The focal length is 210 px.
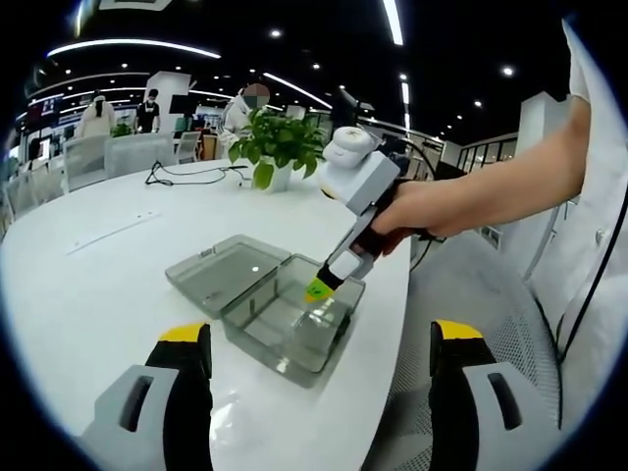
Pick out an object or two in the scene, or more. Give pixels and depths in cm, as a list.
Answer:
- box (266, 339): 21.2 cm

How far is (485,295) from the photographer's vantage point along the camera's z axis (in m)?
0.201

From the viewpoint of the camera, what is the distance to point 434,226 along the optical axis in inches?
6.93

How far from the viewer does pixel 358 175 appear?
0.595ft

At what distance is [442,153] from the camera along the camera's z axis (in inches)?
189.98

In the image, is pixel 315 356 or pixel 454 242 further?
pixel 454 242

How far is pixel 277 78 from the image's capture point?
4.148 metres

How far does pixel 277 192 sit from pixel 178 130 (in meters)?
3.516

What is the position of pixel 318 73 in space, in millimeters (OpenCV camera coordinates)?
(-2, -3777, 3770)

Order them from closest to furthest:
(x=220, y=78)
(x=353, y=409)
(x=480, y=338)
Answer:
(x=480, y=338) < (x=353, y=409) < (x=220, y=78)

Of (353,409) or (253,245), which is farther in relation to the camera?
(253,245)

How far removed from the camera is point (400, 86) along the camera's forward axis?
3522 millimetres

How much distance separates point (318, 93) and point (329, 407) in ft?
19.871

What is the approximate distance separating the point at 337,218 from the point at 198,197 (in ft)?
1.406

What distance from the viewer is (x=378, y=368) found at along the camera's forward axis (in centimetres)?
20.0

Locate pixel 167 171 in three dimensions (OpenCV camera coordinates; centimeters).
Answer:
(-73.0, -30.5, 76.9)

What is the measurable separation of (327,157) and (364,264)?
11.1 cm

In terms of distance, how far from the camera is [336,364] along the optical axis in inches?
7.87
